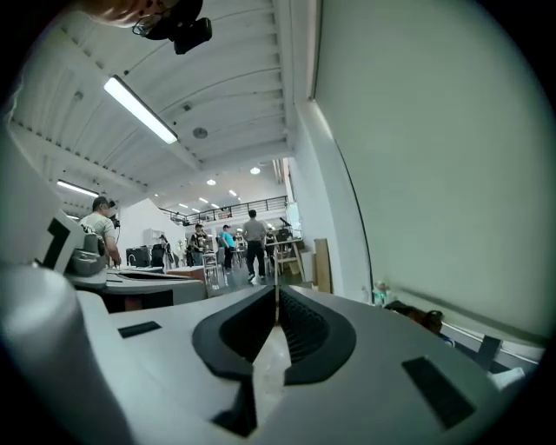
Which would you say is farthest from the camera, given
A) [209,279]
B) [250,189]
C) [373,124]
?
[250,189]

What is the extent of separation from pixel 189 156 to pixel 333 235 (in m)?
2.71

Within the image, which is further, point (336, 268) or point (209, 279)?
point (209, 279)

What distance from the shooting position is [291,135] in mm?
1924

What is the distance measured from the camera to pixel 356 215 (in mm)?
973

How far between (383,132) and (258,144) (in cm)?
228.4

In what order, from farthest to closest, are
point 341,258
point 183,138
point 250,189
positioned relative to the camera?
point 250,189
point 183,138
point 341,258

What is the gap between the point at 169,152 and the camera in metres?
1.90

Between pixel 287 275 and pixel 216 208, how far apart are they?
11.488 feet

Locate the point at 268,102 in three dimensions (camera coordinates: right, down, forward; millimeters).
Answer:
(-107, -1645, 1474)

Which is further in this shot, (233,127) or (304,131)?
(233,127)

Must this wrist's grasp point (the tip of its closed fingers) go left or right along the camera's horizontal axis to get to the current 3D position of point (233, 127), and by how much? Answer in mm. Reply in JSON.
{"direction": "left", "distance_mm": 674}

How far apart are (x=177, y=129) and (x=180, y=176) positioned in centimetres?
123.0

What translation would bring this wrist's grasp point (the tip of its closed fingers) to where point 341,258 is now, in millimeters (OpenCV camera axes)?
(536, 255, 852)

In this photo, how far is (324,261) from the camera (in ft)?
4.69

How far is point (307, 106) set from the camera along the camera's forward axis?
3.957 feet

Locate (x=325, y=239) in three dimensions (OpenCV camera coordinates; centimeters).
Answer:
(52.3, 20.5, 132.0)

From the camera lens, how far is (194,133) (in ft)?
4.44

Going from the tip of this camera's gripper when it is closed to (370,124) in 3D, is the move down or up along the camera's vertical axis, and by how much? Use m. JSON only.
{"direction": "up", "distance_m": 0.614}

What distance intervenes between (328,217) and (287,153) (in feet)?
5.71

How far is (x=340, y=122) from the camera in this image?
2.889ft

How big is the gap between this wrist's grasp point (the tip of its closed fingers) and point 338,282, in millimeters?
1218

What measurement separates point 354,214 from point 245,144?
2.25 m

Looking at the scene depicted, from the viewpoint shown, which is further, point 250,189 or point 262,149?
point 250,189

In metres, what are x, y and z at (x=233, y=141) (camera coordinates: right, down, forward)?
(-0.768, -1.430, 2.107)

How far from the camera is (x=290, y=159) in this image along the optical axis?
113.34 inches

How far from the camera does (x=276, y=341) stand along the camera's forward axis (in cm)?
108.4
